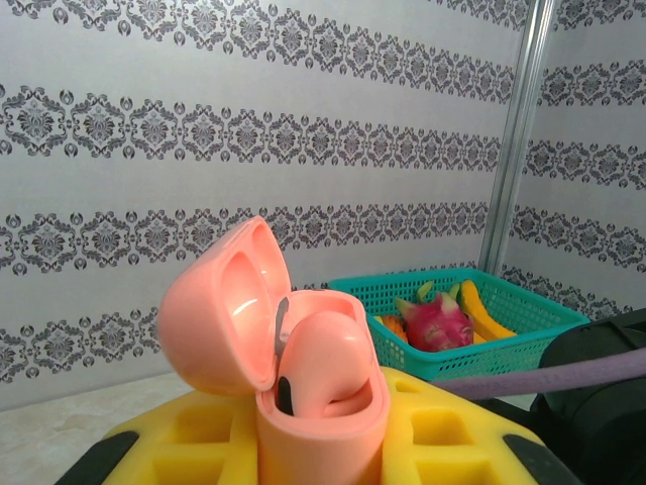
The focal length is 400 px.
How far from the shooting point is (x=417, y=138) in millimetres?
708

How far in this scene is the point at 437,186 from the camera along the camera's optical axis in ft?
2.516

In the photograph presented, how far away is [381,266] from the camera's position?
745mm

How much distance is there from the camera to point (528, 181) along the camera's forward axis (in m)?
0.815

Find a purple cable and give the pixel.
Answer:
(545, 379)

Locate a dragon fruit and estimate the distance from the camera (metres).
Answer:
(438, 324), 0.597 metres

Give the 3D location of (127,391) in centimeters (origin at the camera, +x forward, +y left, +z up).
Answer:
(52.4, 25.1, -19.4)

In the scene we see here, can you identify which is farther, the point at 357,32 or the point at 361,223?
the point at 361,223

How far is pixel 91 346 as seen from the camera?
509mm

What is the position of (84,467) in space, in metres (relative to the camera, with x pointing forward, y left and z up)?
(0.056, 0.033, -0.031)

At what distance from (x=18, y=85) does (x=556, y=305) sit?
2.628 feet

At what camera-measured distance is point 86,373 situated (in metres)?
0.513

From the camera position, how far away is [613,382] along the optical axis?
147 mm

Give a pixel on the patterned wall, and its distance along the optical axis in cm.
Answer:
(252, 132), 54.8 cm

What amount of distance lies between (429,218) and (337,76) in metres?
0.333

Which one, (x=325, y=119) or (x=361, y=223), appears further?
(x=361, y=223)

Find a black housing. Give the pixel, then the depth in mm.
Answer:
(596, 414), 144 mm

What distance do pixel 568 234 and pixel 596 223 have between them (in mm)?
51

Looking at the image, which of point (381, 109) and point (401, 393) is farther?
point (381, 109)

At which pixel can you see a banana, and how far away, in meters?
[481,315], 0.686 meters

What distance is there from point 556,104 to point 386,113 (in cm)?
36.4

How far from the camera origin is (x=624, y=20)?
0.656 meters

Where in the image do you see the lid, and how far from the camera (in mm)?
(221,313), 52 mm
